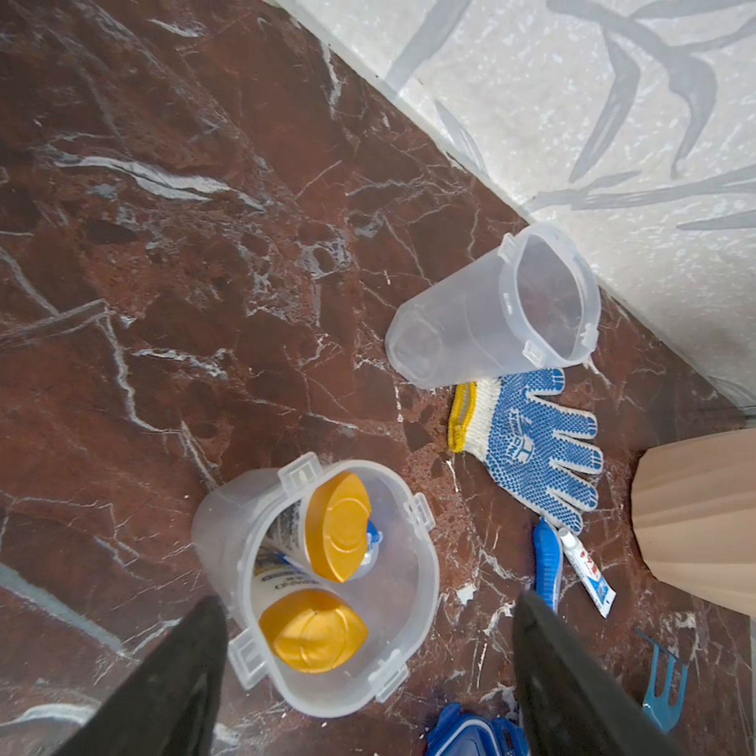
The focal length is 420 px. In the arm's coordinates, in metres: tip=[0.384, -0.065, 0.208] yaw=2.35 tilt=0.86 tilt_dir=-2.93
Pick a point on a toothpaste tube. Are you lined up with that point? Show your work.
Toothpaste tube: at (591, 576)
Where the gripper would land if lowered vertically: (202, 534)
Error right in the image ≈ 0.373 m
Error up in the image ≈ -0.059 m
Image right, in the arm's axes = (cos(yaw), sin(yaw)) = (cos(2.35), sin(2.35)) = (-0.703, 0.711)
Image up, in the arm's axes = (-sin(yaw), cos(yaw)) = (-0.711, -0.703)
Move = error right × image right + error up × image up = 0.373 × (-0.703, 0.711) + (-0.059) × (-0.711, -0.703) = (-0.220, 0.307) m
Target = tip + move = (0.384, -0.065) + (-0.220, 0.307) = (0.164, 0.242) m
Length of the move = √((-0.220)² + 0.307²) = 0.378 m
Lined up (within 0.02 m)? 0.378 ≥ 0.02, so no
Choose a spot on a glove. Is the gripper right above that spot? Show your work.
Glove: at (515, 431)
Where the gripper would land if lowered vertically: (202, 534)
Error right in the image ≈ 0.279 m
Error up in the image ≈ 0.070 m
Image right, in the arm's axes = (cos(yaw), sin(yaw)) = (cos(2.35), sin(2.35)) = (-0.703, 0.711)
Image up, in the arm's axes = (-sin(yaw), cos(yaw)) = (-0.711, -0.703)
Move = error right × image right + error up × image up = 0.279 × (-0.703, 0.711) + 0.070 × (-0.711, -0.703) = (-0.246, 0.149) m
Target = tip + move = (0.384, -0.065) + (-0.246, 0.149) = (0.138, 0.084) m
Length of the move = √((-0.246)² + 0.149²) = 0.288 m
Lined up (within 0.02 m)? 0.288 ≥ 0.02, so no
